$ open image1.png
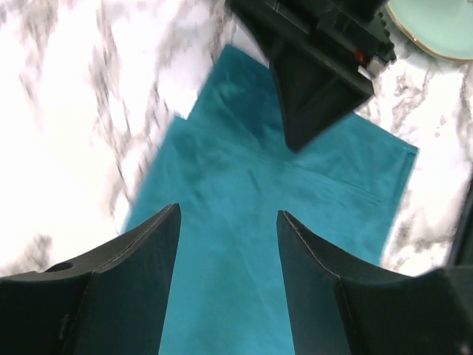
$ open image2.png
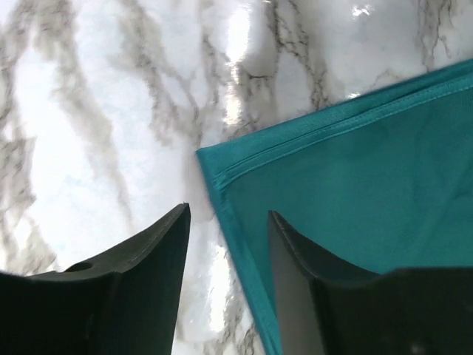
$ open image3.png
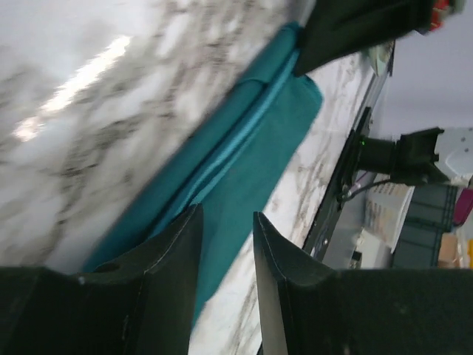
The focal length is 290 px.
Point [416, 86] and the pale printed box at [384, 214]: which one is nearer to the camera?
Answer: Point [416, 86]
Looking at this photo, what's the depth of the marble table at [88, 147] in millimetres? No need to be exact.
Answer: Around 103 mm
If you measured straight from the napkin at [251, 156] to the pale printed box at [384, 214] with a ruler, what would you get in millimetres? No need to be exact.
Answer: Around 767 mm
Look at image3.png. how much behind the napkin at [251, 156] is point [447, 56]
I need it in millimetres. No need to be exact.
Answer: Around 423 mm
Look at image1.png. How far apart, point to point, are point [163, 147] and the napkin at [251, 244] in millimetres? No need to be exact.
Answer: Around 119 mm
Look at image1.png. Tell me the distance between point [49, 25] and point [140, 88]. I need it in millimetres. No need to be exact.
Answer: Around 89 mm
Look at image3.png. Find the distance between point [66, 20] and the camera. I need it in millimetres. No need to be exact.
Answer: Around 88 mm
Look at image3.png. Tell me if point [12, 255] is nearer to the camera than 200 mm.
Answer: Yes
